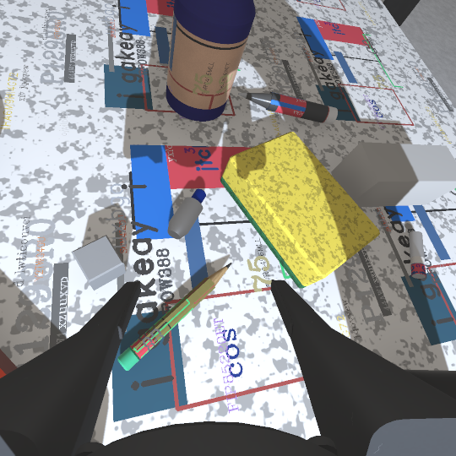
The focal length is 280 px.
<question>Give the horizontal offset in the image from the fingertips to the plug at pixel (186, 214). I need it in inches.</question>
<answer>I'd say 0.6 inches left.</answer>
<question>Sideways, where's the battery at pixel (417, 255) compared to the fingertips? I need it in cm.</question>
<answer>18.9 centimeters right.</answer>
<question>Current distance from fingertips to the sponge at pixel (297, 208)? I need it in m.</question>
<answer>Distance is 0.120 meters.</answer>
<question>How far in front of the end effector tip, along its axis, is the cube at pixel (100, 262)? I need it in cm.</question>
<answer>5.1 centimeters in the pointing direction.</answer>
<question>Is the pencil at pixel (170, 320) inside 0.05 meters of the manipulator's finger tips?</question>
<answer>no</answer>
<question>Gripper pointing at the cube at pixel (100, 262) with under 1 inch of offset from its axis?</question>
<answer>no</answer>
